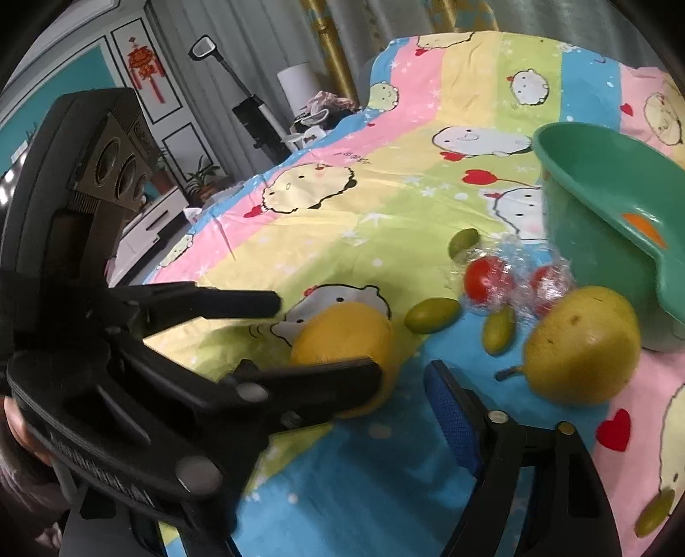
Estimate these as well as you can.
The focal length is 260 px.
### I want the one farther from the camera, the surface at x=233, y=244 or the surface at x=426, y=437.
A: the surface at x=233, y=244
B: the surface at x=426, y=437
A

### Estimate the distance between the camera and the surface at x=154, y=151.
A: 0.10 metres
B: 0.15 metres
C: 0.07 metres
A

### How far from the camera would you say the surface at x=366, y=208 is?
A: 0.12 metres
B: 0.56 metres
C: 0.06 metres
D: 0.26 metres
D

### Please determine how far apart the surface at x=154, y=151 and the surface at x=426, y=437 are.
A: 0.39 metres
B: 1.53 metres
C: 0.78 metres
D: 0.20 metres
D

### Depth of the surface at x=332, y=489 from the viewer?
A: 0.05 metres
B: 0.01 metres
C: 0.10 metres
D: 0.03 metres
C

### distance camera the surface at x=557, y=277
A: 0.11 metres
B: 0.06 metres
A

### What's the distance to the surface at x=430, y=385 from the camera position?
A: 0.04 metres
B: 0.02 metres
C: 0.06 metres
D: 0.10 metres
D

